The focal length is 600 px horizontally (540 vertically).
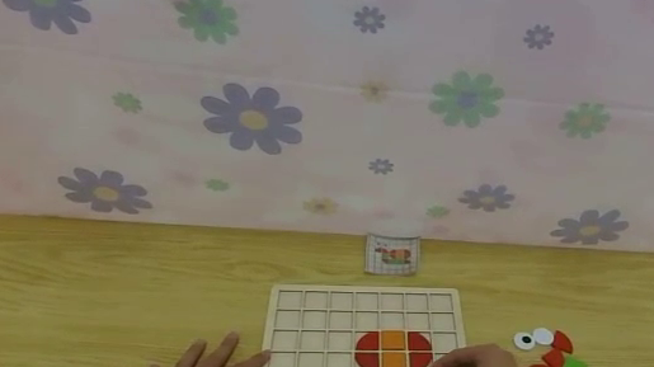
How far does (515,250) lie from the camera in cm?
77.1

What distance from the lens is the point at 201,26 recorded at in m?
0.545

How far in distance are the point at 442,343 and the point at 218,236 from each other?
12.66 inches

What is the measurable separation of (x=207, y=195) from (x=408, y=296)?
0.270m

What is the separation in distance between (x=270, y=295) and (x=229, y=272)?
0.065m

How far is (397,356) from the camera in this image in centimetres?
63.8

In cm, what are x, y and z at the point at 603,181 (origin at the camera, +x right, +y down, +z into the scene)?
(32.3, -0.3, 65.7)

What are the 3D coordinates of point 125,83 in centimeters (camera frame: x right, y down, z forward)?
(-18.5, -10.3, 60.9)

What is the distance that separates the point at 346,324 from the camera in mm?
673

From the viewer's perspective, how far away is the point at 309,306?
0.692 meters

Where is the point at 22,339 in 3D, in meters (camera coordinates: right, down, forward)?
(-0.302, 0.176, 0.659)

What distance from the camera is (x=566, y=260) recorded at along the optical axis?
2.496 ft

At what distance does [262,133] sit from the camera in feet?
2.082

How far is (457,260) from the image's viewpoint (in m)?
0.754

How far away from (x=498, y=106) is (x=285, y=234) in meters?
0.342

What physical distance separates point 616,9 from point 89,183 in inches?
23.32

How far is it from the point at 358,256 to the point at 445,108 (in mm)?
262

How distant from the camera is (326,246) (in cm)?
77.0
